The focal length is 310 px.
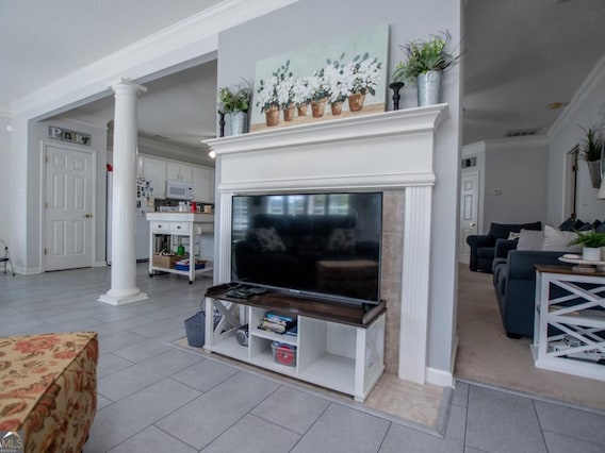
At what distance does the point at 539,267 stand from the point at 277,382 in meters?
1.86

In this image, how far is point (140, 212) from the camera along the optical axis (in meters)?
6.20

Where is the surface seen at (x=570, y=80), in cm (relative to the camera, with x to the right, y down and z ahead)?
(320, -175, 376)

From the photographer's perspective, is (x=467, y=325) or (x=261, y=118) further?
(x=467, y=325)

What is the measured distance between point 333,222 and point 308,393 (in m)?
0.97

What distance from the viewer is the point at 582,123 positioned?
4.23m

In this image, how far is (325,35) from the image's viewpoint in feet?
6.91

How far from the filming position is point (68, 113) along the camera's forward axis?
4881 mm

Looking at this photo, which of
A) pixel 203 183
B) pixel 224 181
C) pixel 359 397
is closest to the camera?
pixel 359 397

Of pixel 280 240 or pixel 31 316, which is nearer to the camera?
pixel 280 240

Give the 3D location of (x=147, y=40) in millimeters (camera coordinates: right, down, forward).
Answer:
(-1530, -1835, 3042)

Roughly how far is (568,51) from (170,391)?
4.51 metres

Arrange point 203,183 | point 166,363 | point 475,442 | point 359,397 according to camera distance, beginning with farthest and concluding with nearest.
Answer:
point 203,183 > point 166,363 > point 359,397 > point 475,442

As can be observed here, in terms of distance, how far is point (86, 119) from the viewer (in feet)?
17.3

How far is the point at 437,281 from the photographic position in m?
1.82

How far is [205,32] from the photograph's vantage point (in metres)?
2.71

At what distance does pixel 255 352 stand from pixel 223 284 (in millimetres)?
559

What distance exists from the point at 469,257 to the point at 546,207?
1712 millimetres

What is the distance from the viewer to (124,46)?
3.20 m

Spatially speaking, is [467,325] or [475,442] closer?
[475,442]

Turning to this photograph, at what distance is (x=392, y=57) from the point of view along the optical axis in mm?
1895

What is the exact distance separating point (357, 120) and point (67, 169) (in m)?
5.45

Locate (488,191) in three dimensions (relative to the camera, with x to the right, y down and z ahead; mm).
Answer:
(3943, -737, 6650)
